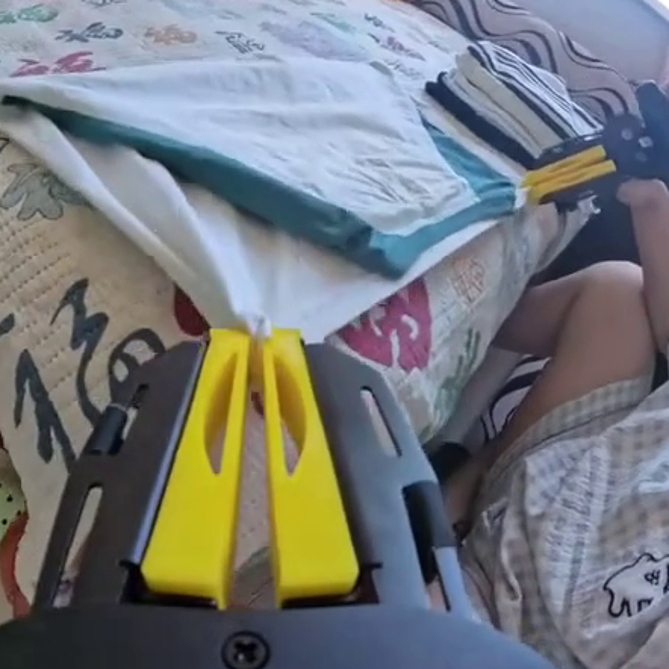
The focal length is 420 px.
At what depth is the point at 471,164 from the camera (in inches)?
21.01

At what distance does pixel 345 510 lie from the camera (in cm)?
7.4

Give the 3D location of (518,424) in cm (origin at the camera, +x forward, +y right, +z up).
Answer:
(73.9, 34.0, -16.3)

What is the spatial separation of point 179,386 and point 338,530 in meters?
0.049

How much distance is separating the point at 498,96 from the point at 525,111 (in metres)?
0.055

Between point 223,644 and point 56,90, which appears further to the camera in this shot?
point 56,90

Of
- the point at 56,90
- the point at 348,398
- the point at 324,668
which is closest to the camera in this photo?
the point at 324,668

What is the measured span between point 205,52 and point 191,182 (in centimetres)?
35.7

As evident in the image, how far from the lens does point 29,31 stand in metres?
0.411

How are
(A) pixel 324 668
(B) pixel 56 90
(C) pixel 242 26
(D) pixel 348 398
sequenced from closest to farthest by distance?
(A) pixel 324 668, (D) pixel 348 398, (B) pixel 56 90, (C) pixel 242 26

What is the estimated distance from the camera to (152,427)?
3.24 inches

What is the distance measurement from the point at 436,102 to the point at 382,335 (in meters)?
0.615

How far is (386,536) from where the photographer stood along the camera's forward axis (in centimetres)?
6.9

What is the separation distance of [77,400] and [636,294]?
2.493ft

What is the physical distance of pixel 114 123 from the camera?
0.285 meters

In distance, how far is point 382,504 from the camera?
0.075m

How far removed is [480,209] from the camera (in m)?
0.446

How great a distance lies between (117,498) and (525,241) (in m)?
0.606

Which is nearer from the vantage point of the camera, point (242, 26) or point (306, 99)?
point (306, 99)

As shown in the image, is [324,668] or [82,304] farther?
[82,304]

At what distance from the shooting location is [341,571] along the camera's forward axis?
0.063 meters

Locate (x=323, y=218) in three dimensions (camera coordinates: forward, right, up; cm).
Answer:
(30.3, -0.7, 8.4)

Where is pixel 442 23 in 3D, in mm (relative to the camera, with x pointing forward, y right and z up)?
(1486, 512, 1290)
